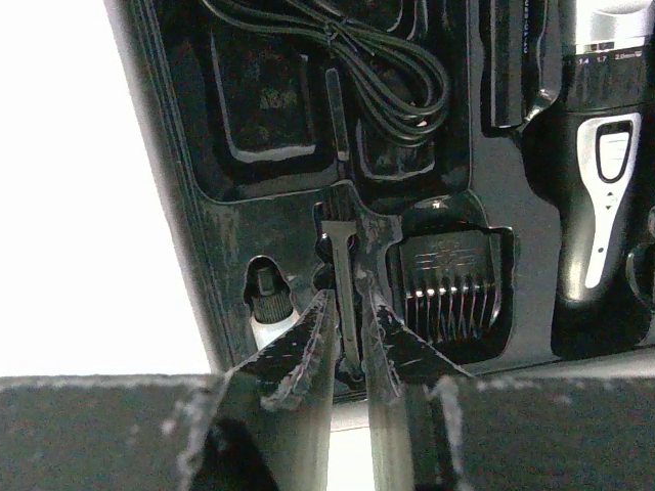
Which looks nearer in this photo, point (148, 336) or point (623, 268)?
point (623, 268)

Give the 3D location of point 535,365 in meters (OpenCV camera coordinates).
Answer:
(0.093, 0.054, 0.191)

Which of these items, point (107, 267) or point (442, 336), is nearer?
point (442, 336)

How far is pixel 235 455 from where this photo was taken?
0.036 metres

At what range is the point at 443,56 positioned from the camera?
16.1cm

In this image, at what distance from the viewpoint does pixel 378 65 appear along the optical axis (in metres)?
0.170

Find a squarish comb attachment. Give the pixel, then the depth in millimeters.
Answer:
(450, 286), 185 millimeters

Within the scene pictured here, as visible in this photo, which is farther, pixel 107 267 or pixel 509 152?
pixel 107 267

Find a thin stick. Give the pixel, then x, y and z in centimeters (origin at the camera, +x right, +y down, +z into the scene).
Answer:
[342, 267], at (0.6, 0.9, 17.2)

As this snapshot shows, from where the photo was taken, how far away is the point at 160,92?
0.146 meters

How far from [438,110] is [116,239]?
16.3 centimetres

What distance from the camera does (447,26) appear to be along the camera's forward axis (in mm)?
154

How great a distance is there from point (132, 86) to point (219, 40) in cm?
5.1

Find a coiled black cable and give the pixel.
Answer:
(374,62)

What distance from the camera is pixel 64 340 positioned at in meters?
0.239

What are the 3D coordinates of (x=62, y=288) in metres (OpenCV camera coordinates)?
(-0.134, 0.022, 0.229)

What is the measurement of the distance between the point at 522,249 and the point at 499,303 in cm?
2.8

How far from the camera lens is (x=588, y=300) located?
193 mm

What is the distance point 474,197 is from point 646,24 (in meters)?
0.082

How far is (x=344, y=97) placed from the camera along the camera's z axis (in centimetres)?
17.1
